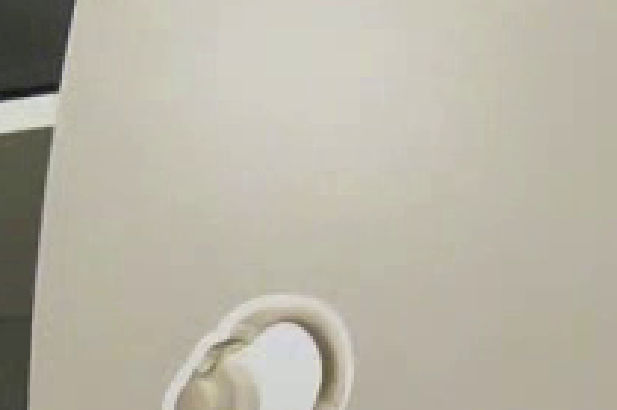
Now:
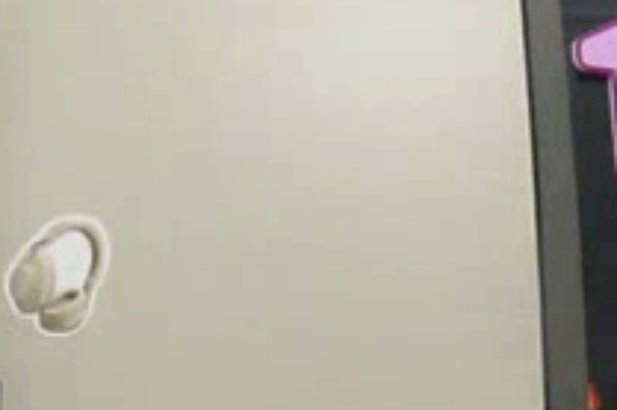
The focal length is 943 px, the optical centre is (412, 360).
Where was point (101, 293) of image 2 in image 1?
[346, 405]
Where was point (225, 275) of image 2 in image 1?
[552, 395]
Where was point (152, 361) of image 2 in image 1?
out of view
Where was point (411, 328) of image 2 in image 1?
out of view
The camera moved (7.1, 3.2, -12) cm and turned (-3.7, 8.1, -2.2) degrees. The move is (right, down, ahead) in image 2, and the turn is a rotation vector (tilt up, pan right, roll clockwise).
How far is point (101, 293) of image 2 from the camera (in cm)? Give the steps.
In image 1: (346, 405)
Lens distortion: too large to triangulate
Estimated depth ~ 34.2 cm
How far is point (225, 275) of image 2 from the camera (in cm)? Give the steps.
In image 1: (552, 395)
Lens distortion: too large to triangulate
Estimated depth ~ 34.7 cm
